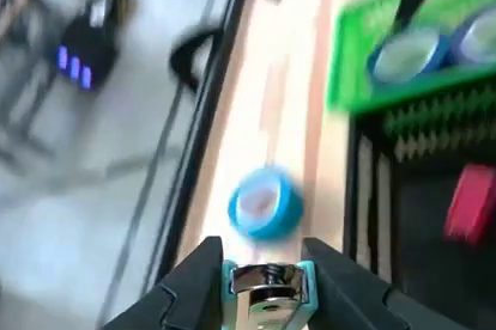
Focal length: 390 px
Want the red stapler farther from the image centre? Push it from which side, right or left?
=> left
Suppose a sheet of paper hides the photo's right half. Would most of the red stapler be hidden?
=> yes
